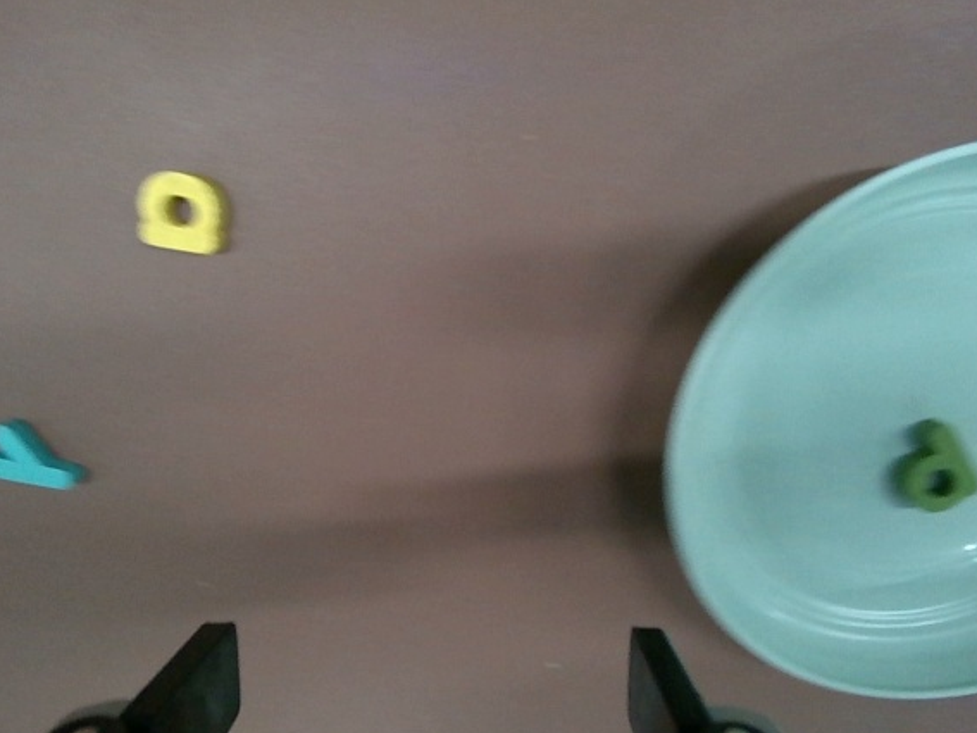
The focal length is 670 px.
- gripper-frame in-plane TCP move to the mint-green plate seen at 883,319: right 5.9 inches, then up 3.1 inches
- forward reach from fingertips to the mint-green plate seen at 883,319: 2.8 inches
